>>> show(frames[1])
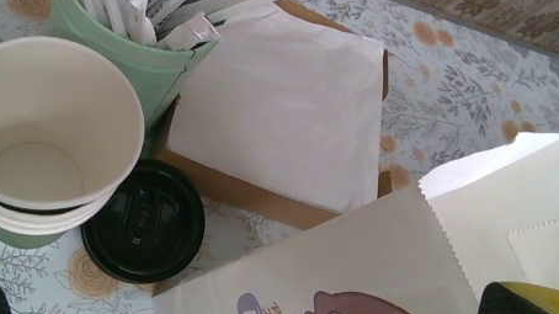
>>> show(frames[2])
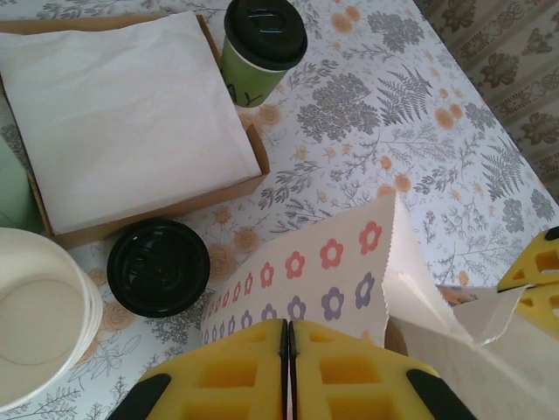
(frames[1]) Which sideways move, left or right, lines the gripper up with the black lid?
left

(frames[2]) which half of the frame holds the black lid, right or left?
left

